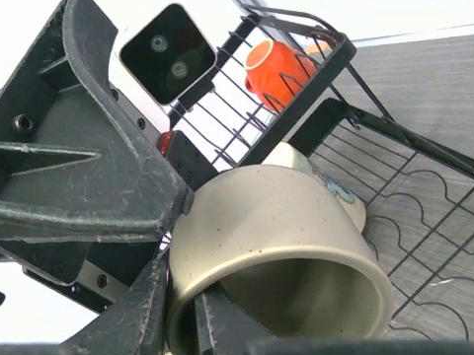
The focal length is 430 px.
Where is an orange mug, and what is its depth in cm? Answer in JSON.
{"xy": [278, 69], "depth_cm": 42.4}
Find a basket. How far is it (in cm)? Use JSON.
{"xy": [462, 218], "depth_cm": 44.0}
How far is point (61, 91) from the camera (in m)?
0.152
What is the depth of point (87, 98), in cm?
14.1
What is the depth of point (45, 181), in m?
0.126
